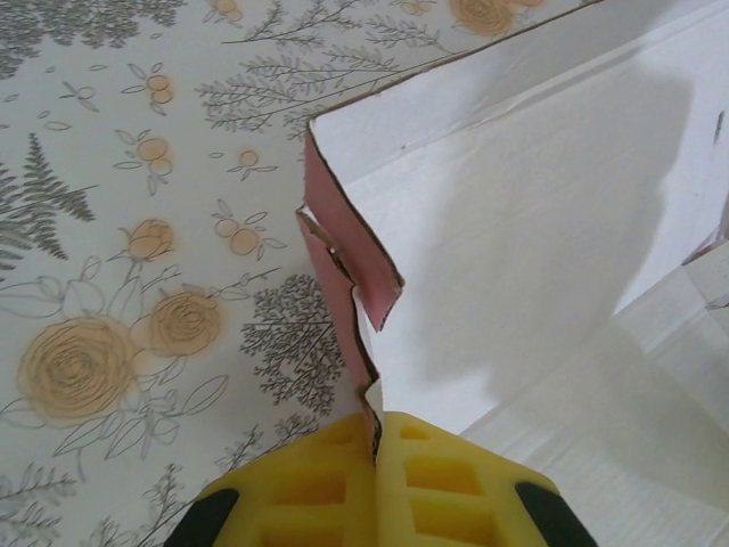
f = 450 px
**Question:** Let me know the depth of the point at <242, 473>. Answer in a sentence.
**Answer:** By my estimate, the point at <242, 473> is 69mm from the camera.

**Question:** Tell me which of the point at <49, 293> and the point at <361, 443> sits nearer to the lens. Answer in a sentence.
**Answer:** Looking at the point at <49, 293> and the point at <361, 443>, the camera sits closer to the point at <361, 443>.

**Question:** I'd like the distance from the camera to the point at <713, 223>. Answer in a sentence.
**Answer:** The point at <713, 223> is at a depth of 238mm.

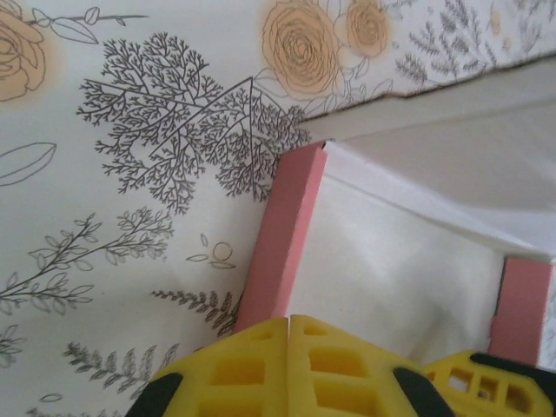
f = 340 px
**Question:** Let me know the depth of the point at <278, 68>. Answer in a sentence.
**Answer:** By my estimate, the point at <278, 68> is 137mm from the camera.

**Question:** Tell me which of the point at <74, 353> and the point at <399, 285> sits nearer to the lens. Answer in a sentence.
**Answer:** Looking at the point at <74, 353> and the point at <399, 285>, the camera sits closer to the point at <74, 353>.

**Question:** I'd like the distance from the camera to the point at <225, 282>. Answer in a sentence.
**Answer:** The point at <225, 282> is at a depth of 129mm.

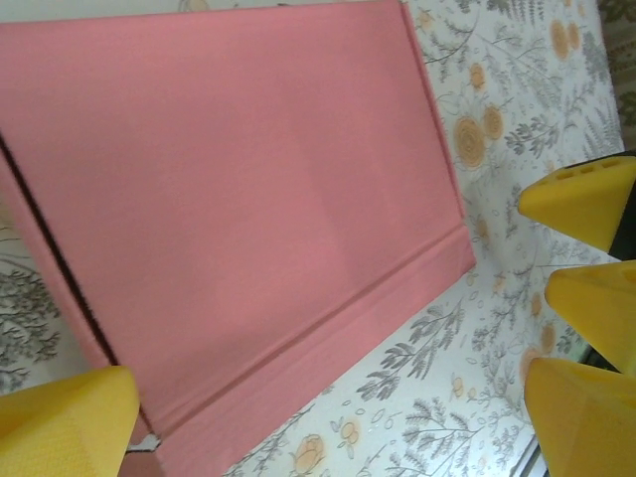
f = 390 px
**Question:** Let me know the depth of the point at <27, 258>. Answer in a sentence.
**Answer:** By my estimate, the point at <27, 258> is 129mm from the camera.

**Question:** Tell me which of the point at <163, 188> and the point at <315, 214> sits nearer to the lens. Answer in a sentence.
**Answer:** Looking at the point at <163, 188> and the point at <315, 214>, the camera sits closer to the point at <163, 188>.

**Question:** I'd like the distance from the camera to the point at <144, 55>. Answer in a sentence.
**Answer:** The point at <144, 55> is at a depth of 128mm.

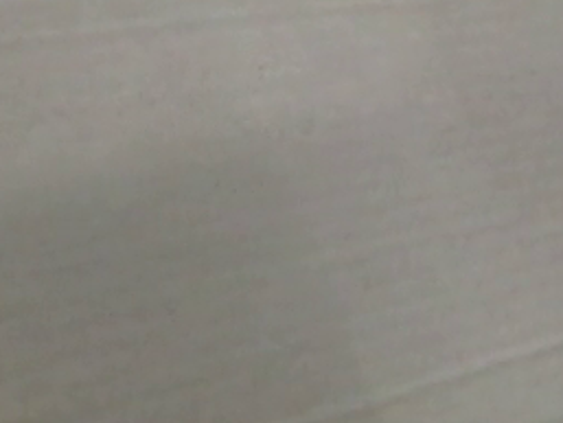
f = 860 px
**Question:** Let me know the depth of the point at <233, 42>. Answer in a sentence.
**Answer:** By my estimate, the point at <233, 42> is 153mm from the camera.

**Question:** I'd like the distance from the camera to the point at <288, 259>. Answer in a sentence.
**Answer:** The point at <288, 259> is at a depth of 147mm.

